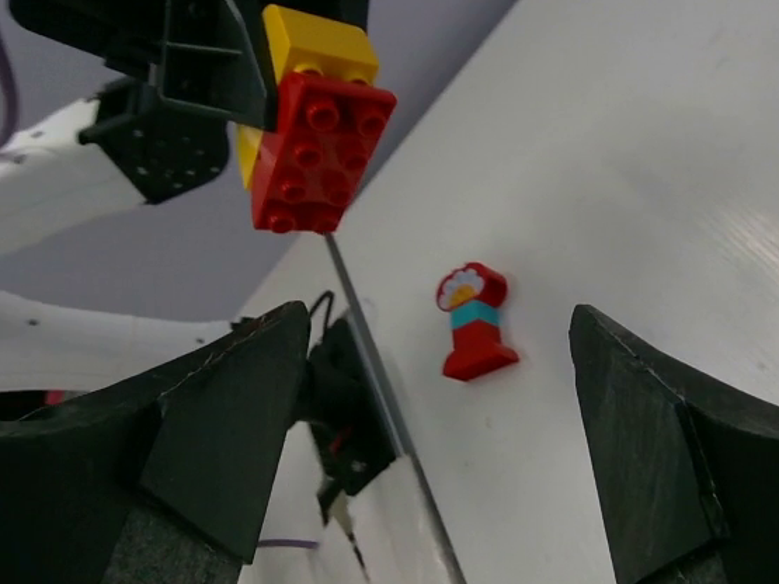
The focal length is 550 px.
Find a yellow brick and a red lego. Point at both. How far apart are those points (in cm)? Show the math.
Yellow brick: pixel (308, 42), depth ≈ 17.5 cm
Red lego: pixel (331, 120), depth ≈ 16.9 cm
Gap across the image ≈ 2.8 cm
Depth gap = 17.5 − 16.9 = 0.6 cm
Straight-line distance = √(gap across the image² + depth gap²) = √(2.8² + 0.6²) = 2.9 cm
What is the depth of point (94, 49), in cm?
28.7
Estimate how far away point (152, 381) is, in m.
0.090
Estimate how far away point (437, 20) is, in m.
0.693
